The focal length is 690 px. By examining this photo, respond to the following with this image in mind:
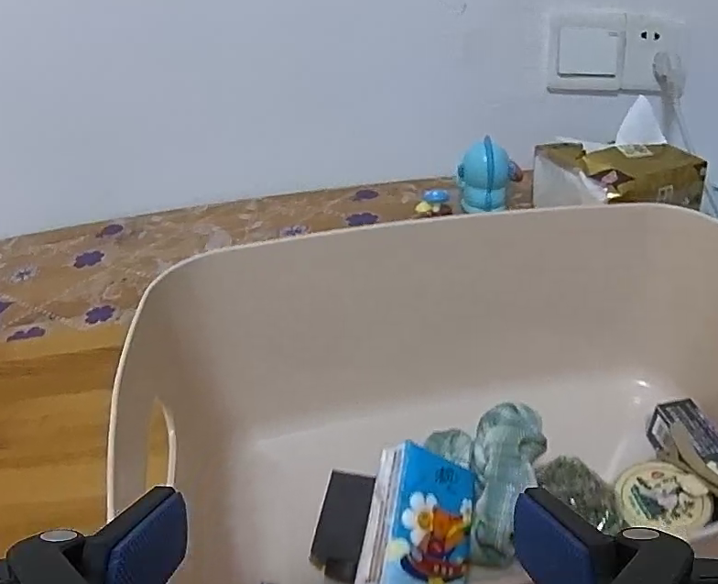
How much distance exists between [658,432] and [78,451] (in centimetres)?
33.5

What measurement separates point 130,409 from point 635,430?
0.28 m

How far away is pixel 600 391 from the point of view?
1.274 ft

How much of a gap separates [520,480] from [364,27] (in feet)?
1.55

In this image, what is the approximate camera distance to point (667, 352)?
0.37m

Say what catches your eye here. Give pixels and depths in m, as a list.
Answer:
- dark small box (693, 432): 0.326 m
- blue figurine (487, 175): 0.589 m
- blue tissue pack (423, 523): 0.258 m
- round printed tin (666, 496): 0.295 m
- beige plastic bin (538, 230): 0.347 m
- gold tissue box (625, 170): 0.533 m

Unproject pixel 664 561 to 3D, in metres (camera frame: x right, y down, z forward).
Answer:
(0.046, 0.039, 0.088)

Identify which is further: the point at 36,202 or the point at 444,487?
the point at 36,202

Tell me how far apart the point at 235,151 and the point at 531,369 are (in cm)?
38.7

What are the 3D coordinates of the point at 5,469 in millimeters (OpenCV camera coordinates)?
(-213, 104, 362)

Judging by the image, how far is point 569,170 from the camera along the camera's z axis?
554mm

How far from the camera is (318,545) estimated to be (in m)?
0.28

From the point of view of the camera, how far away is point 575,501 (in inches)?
11.07

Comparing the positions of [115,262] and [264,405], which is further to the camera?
[115,262]

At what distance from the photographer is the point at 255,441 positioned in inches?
14.44

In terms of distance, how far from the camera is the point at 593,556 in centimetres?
10.3

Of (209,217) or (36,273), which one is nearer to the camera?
(36,273)

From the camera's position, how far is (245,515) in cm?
33.1
